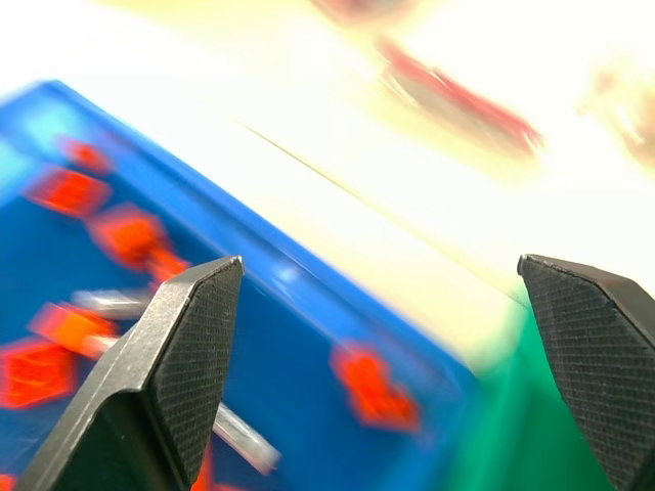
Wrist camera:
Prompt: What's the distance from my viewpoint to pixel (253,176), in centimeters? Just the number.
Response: 32.2

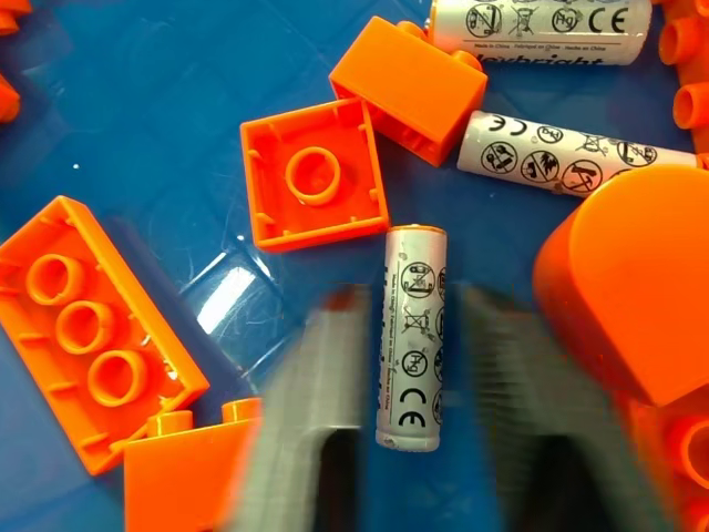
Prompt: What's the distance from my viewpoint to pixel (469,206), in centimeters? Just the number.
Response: 10.8

